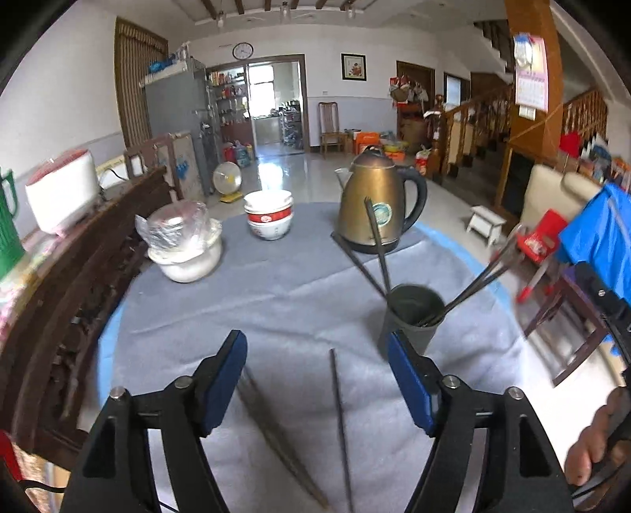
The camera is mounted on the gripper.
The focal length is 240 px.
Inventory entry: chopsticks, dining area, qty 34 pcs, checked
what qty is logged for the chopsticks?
The logged quantity is 34 pcs.
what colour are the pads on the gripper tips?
The gripper tip pads are blue.
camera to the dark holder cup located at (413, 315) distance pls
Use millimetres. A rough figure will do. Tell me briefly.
Depth: 319 mm.
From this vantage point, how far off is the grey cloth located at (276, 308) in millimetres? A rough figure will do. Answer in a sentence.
I'd estimate 428 mm.
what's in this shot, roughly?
A gripper's jaws reach over a round cloth-covered table with a kettle, bowls and a cup of sticks, in a large room with a wooden staircase behind.
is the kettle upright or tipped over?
Upright
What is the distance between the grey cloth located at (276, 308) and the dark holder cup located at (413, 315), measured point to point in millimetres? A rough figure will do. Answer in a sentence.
It's about 234 mm.
